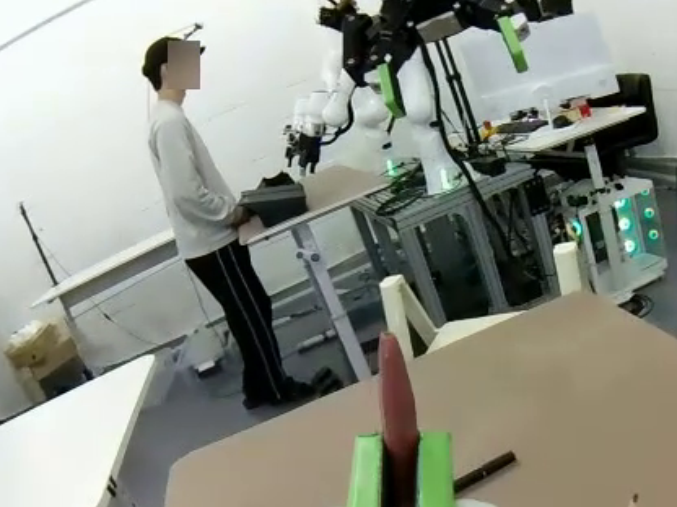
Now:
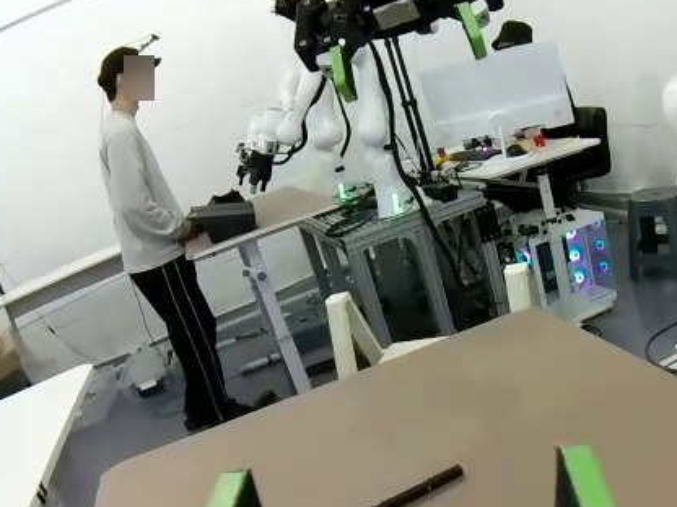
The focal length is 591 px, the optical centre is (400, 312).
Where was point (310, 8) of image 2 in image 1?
[355, 24]
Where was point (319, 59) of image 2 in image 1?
[367, 76]
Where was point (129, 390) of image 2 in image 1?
[187, 372]
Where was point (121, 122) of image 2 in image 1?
[168, 112]
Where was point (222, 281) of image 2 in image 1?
[274, 261]
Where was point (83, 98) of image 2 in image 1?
[128, 82]
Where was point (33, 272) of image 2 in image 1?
[86, 261]
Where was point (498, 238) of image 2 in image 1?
[548, 209]
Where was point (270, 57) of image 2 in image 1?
[313, 36]
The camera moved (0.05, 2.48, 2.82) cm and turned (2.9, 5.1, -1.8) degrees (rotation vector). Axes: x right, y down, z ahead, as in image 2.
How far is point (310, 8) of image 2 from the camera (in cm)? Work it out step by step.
Match in image 1: (355, 24)
Lens distortion: too large to triangulate
Estimated depth: about 40.1 cm
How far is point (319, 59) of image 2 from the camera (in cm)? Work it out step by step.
Match in image 1: (367, 76)
Lens distortion: too large to triangulate
Estimated depth: about 44.3 cm
